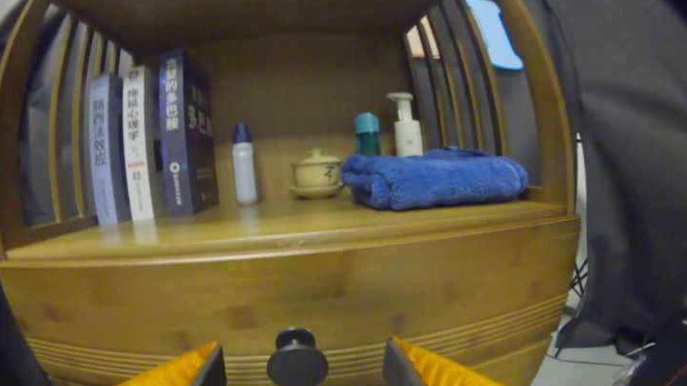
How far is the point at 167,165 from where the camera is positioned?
355 mm

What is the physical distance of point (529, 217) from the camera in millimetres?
239

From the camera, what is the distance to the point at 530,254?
226 mm

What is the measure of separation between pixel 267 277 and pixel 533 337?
25.7 centimetres

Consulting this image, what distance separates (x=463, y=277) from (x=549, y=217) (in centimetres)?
11.6

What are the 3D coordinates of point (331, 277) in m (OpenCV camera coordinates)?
(-0.007, 0.061, 0.193)

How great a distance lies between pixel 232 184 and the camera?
0.522 meters

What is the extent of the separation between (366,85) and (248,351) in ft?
1.771

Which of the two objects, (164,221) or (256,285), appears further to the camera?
(164,221)

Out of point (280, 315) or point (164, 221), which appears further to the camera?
point (164, 221)

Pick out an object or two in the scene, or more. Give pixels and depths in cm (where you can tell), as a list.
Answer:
- folded blue towel (434, 180): 27.1 cm
- pump bottle (404, 126): 49.2 cm
- black round knob (298, 358)
- desk (268, 232): 20.9 cm
- small lidded pot (316, 174): 44.1 cm
- teal bottle (367, 133): 46.8 cm

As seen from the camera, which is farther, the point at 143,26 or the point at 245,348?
the point at 143,26

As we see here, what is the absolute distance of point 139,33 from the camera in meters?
0.391

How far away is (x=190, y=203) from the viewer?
0.363m

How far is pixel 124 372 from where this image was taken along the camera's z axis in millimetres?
165

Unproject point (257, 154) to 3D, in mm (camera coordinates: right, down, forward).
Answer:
(-149, -81, 534)

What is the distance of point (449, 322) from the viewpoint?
21.0 cm

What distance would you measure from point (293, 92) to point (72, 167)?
394 mm
